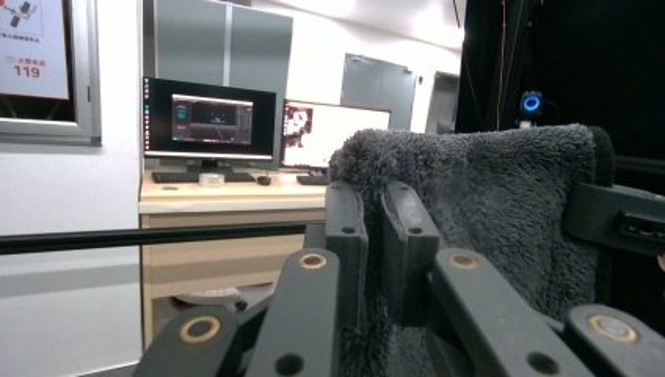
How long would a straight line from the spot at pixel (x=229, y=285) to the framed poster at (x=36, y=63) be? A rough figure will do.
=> around 1000mm
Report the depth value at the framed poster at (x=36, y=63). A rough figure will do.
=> around 973mm
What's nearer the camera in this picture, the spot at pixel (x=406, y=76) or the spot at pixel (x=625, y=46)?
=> the spot at pixel (x=625, y=46)
